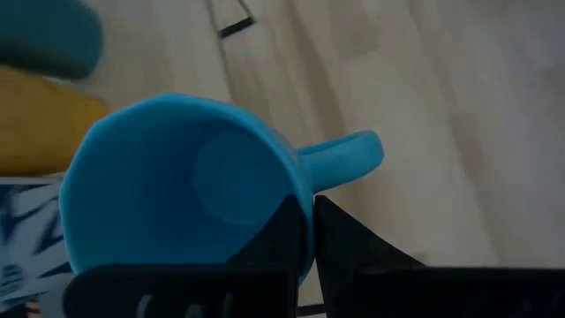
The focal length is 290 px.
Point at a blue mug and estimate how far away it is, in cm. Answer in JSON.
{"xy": [184, 191], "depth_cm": 15.5}
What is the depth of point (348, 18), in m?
0.352
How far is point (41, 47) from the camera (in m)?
0.222
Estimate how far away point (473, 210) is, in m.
0.310
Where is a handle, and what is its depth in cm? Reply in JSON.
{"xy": [347, 155], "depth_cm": 11.1}
